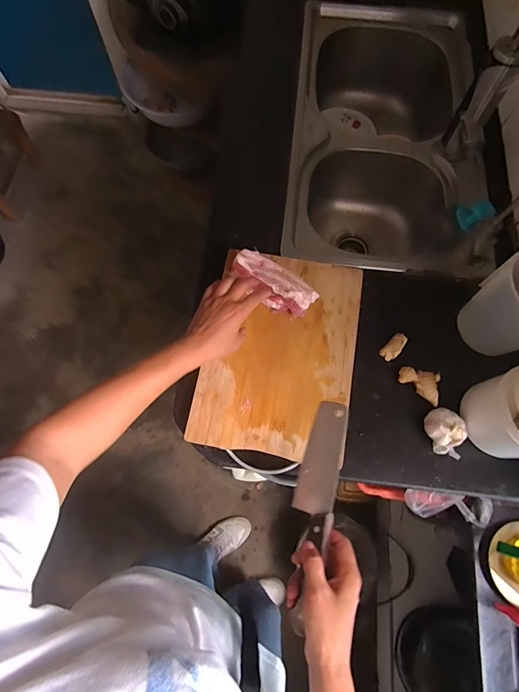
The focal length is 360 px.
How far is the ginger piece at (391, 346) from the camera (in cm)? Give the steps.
Endpoints: (405, 336), (383, 359)
True size ≈ 5.3 cm
Size in the image = √((405 - 383)² + (359 - 336)²) = 32 px
Depth = focal length · true size / size in the image = 360 · 5.3 / 32 = 59.6 cm
